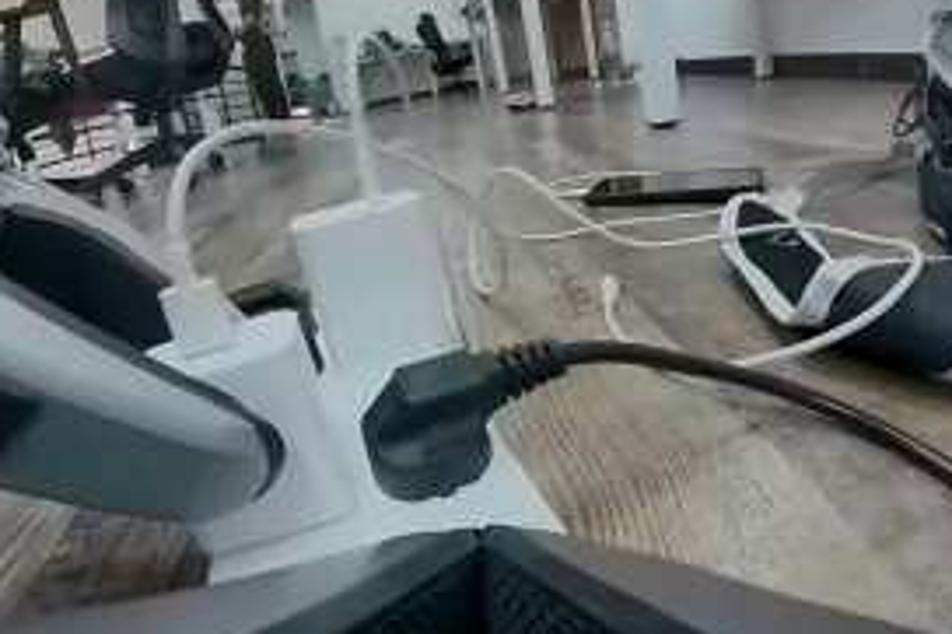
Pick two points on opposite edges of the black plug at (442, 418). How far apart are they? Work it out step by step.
Real span: about 4.9 cm
Edge pixels: (385, 492), (493, 353)
Span in the image = sqrt((493 - 385)^2 + (492 - 353)^2) = 176 px
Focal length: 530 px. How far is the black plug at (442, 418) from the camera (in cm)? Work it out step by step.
Distance = focal length * real span / span in the image = 530 * 4.9 / 176 = 14.8 cm
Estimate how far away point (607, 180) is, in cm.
54.9
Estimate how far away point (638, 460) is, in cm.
17.5
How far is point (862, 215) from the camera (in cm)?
35.8
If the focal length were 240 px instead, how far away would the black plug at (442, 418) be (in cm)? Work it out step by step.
Distance = focal length * real span / span in the image = 240 * 4.9 / 176 = 6.7 cm
